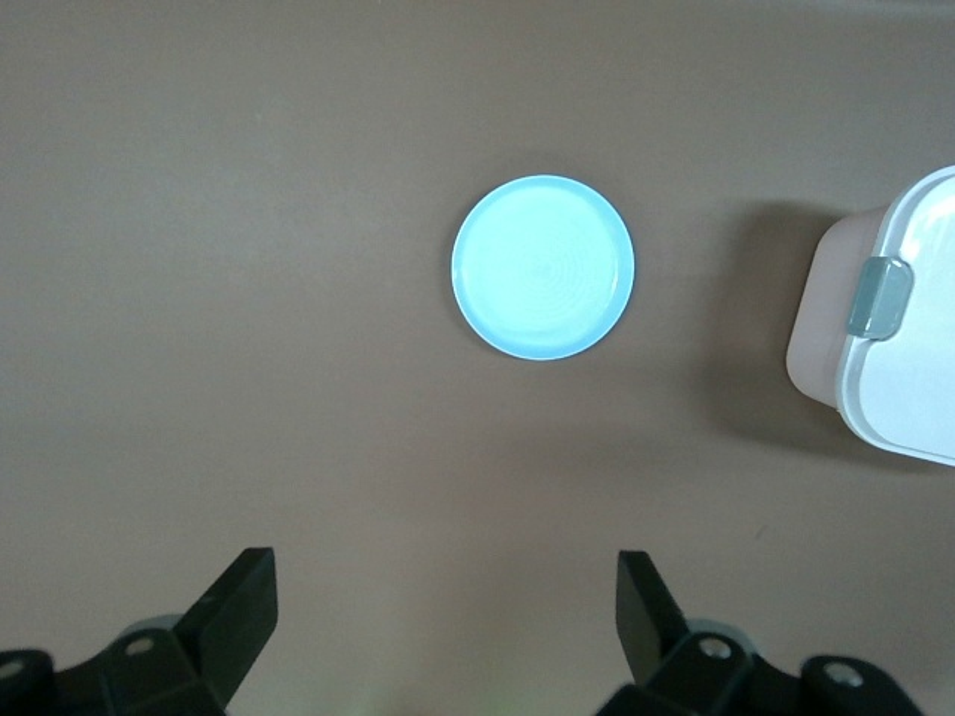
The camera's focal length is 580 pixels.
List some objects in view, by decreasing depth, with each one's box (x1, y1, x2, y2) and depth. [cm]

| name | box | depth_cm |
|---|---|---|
| light blue round lid | [452, 176, 636, 361] | 59.9 |
| white plastic food container | [786, 167, 955, 465] | 46.2 |

